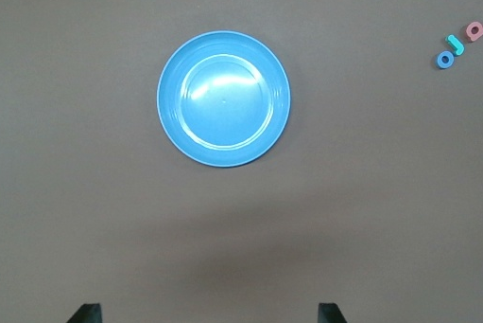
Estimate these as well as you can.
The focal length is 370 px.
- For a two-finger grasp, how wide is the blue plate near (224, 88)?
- approx. 19.7 cm
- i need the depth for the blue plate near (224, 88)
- approx. 55.5 cm
